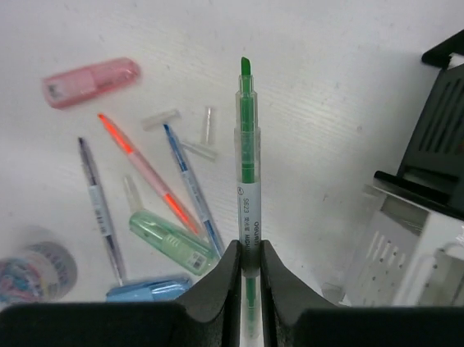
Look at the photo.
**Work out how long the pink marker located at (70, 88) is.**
Roughly 0.086 m at its longest.

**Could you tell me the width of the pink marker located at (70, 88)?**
Looks like 0.025 m.

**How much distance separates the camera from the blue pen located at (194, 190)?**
The depth is 0.289 m.

